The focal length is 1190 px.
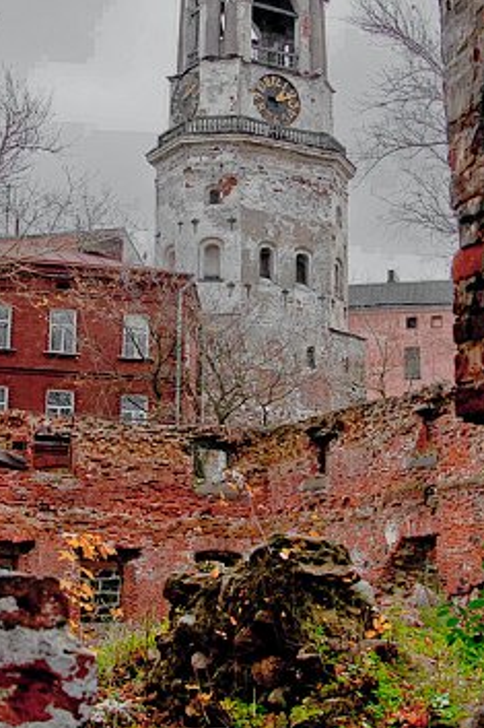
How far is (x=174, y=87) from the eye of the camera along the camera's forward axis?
4283 cm

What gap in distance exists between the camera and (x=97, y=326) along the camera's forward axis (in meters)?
31.5

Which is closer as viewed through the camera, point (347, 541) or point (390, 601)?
point (390, 601)

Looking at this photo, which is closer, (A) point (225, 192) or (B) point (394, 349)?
(A) point (225, 192)

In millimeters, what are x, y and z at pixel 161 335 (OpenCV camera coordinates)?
(-2059, -752, 30743)

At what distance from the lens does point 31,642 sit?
170 centimetres

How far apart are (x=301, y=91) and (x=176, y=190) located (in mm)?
5939

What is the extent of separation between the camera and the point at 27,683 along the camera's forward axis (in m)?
1.69

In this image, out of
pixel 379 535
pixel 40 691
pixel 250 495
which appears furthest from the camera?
pixel 250 495

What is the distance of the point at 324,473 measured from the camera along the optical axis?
1687cm

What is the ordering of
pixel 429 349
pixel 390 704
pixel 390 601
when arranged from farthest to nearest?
pixel 429 349
pixel 390 601
pixel 390 704

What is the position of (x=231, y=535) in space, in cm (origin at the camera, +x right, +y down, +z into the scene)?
(-15, 259, 1825)

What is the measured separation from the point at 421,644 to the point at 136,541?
1057cm

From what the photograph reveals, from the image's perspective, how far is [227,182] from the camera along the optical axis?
127 feet

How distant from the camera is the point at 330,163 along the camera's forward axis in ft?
134

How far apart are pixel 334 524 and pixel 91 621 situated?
11.4 ft

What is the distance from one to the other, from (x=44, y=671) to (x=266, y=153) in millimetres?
38271

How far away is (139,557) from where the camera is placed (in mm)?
17923

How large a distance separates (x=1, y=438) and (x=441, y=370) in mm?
43896

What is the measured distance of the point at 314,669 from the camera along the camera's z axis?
21.9 feet

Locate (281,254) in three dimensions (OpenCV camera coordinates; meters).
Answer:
(1.27, -3.54, 38.42)

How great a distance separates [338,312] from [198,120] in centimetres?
788

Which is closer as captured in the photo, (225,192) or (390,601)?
(390,601)
